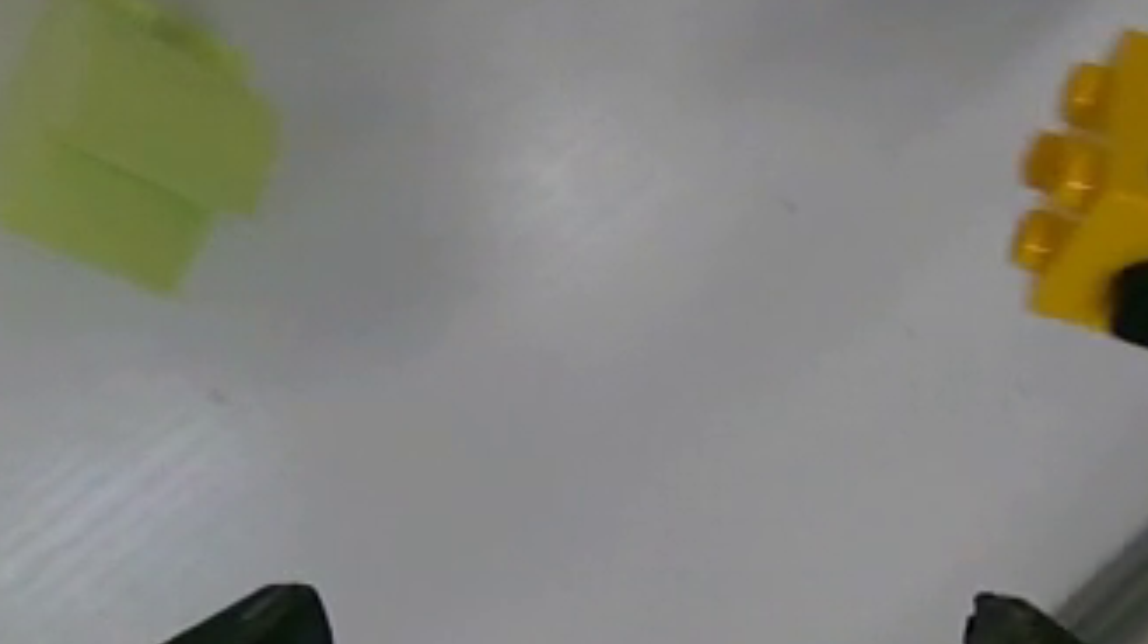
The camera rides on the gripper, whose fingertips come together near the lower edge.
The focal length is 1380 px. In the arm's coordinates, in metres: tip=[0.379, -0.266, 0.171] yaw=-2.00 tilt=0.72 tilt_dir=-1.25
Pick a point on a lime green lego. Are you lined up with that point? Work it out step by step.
Lime green lego: at (127, 134)
Spot straight below the gripper: (224, 282)
Error right in the image ≈ -0.021 m
Error up in the image ≈ 0.037 m
Image right, in the arm's axes = (cos(yaw), sin(yaw)) = (cos(-2.00), sin(-2.00)) = (-0.416, -0.909)
Image up, in the arm's axes = (-sin(yaw), cos(yaw)) = (0.909, -0.416)
Move = error right × image right + error up × image up = -0.021 × (-0.416, -0.909) + 0.037 × (0.909, -0.416) = (0.042, 0.004) m
Target = tip + move = (0.379, -0.266) + (0.042, 0.004) = (0.421, -0.262) m
Distance to move = √(0.042² + 0.004²) = 0.042 m
Lined up (within 0.02 m)? 0.042 ≥ 0.02, so no
